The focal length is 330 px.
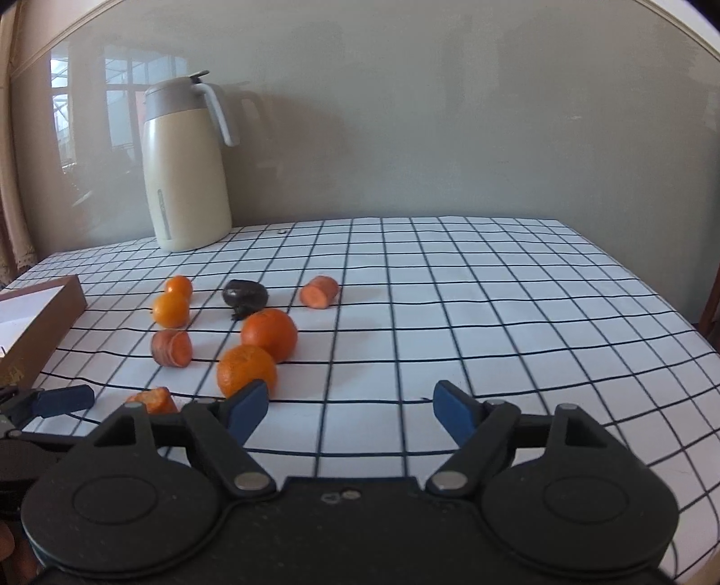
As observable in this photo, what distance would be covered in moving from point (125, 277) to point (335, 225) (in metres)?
0.336

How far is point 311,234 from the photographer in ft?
1.599

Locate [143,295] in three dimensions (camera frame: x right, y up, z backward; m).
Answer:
(-0.257, 0.013, -0.356)

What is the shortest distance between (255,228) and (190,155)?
0.171 meters

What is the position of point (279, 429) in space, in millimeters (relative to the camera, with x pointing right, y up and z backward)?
(-44, -74, -188)

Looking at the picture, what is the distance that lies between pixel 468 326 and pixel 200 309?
0.256 m

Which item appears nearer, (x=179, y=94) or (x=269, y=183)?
(x=179, y=94)

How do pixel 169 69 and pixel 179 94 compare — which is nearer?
pixel 179 94

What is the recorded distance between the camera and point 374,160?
514mm

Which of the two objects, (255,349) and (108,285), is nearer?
(255,349)

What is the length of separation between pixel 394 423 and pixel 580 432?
0.128 m

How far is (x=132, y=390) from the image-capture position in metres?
0.216

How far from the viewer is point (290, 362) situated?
0.243 m

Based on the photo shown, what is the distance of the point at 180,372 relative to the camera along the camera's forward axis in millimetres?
235

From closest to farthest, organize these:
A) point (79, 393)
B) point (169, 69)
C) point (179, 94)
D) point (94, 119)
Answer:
point (79, 393), point (179, 94), point (169, 69), point (94, 119)

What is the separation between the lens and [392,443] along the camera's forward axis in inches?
6.93

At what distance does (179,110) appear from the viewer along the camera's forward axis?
37.7cm

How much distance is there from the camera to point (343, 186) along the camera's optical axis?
1.766 ft

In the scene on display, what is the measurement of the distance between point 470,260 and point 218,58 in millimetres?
525

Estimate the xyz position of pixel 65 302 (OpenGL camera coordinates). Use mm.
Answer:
(-338, 4, -287)

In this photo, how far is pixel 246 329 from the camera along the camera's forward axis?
0.760 feet

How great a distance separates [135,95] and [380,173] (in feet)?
1.658

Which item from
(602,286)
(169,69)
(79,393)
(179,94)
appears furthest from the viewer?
(169,69)
